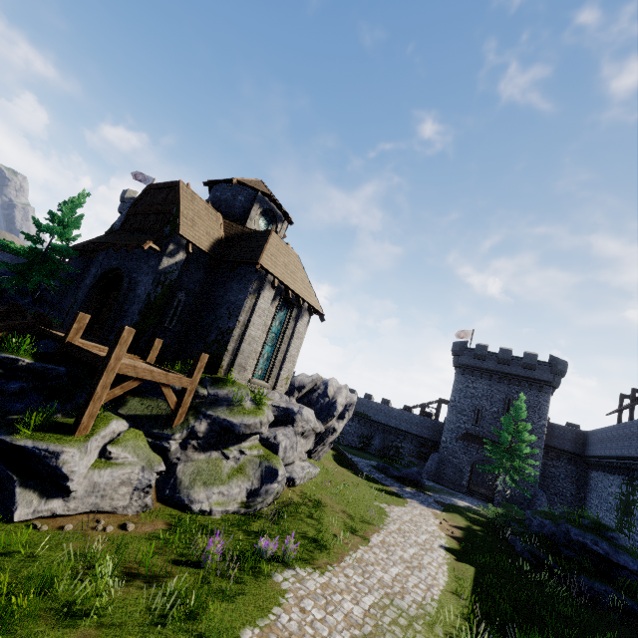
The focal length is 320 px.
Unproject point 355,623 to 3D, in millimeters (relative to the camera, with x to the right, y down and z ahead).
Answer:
(898, 7518, 7875)

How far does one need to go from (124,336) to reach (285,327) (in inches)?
394

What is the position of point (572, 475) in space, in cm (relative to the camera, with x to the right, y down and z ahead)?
(2716, 1670, 3416)

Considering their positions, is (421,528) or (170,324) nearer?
(170,324)

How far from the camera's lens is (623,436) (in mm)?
23922

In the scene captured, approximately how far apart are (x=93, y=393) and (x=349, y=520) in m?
11.7

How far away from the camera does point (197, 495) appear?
10.7 m

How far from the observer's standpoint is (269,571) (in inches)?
337

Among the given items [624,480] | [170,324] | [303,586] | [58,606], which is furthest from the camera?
[624,480]

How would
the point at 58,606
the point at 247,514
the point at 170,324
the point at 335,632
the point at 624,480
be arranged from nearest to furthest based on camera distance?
the point at 58,606, the point at 335,632, the point at 247,514, the point at 170,324, the point at 624,480

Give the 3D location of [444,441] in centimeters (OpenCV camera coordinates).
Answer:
(1498, 1462, 3819)

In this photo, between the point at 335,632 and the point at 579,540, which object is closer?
the point at 335,632

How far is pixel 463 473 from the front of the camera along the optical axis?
3622 cm

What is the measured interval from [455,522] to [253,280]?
20.6 metres

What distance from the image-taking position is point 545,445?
117ft

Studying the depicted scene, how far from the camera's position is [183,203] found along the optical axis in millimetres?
16141

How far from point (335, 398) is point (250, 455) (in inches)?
343

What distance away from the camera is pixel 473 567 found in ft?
47.3

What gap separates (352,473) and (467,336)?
3043 centimetres

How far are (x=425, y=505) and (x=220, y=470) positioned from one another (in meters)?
17.6

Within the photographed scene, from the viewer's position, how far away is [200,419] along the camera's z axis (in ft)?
38.9

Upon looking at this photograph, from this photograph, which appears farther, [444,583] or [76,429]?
[444,583]

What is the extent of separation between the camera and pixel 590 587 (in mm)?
15242
